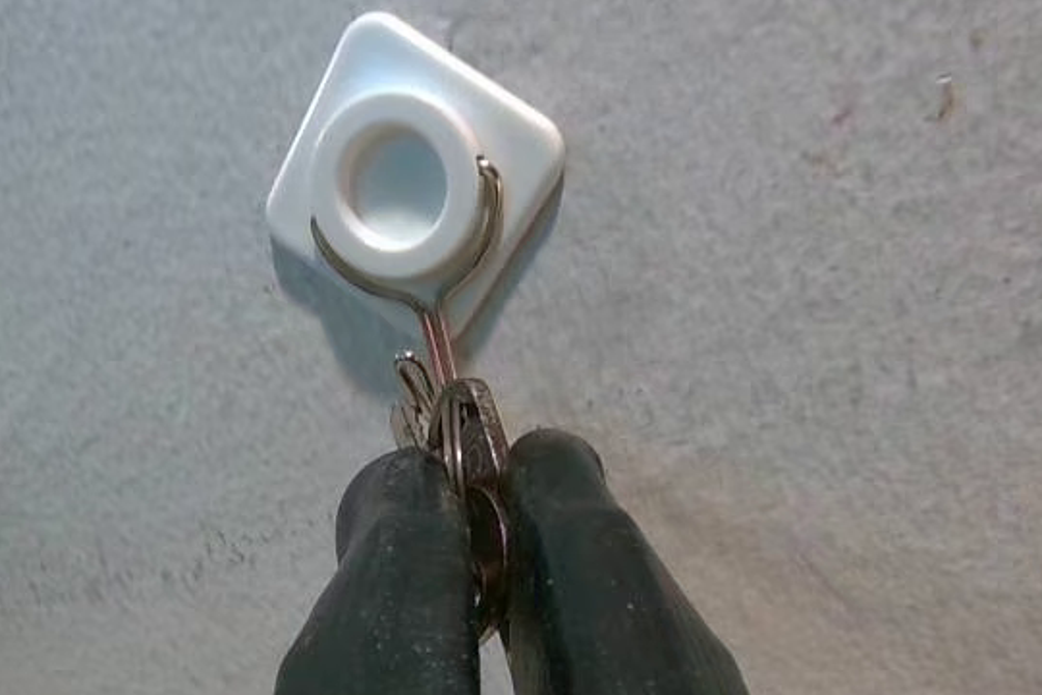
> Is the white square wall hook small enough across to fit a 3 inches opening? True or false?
True.
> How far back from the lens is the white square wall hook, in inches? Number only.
4.9
